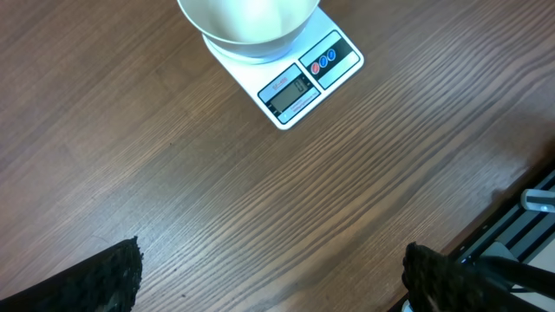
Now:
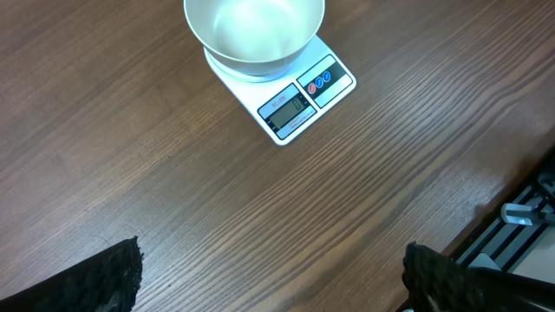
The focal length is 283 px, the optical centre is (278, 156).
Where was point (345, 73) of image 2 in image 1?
[352, 50]
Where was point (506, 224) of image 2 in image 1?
[525, 212]
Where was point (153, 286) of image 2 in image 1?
[160, 270]
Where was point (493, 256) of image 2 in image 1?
[509, 245]
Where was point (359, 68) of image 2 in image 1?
[367, 44]
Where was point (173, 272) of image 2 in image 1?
[179, 257]
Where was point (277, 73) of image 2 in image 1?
[278, 53]
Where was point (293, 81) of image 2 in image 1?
[295, 61]
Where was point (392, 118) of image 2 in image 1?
[403, 98]
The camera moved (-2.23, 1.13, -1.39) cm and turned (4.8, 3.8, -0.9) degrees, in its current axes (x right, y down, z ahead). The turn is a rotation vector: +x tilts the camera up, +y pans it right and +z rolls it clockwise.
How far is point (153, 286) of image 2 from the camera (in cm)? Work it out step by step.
Same point in image 1: (160, 270)
Lens distortion: small
With the camera's turn undone = (160, 270) rotated by (-4.8, -3.8, 0.9) degrees = (130, 301)
Shift in x = 130 − 153 = -23 px
Pixels from centre = 130 − 278 = -148 px
Depth = (focal length × move right − pixels from centre × move ahead) ÷ shift = (283 × (-2.23) − (-148) × (-1.39)) ÷ (-23) = (-631.09 − 205.72) ÷ (-23) = -836.81 ÷ (-23) = 36.4 cm
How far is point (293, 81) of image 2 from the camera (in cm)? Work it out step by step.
Same point in image 1: (295, 61)
Lens distortion: small
With the camera's turn undone = (295, 61) rotated by (-4.8, -3.8, 0.9) degrees = (277, 87)
Shift in x = 277 − 293 = -16 px
Pixels from centre = 277 − 278 = -1 px
Depth = (focal length × move right − pixels from centre × move ahead) ÷ shift = (283 × (-2.23) − (-1) × (-1.39)) ÷ (-16) = (-631.09 − 1.39) ÷ (-16) = -632.48 ÷ (-16) = 39.5 cm
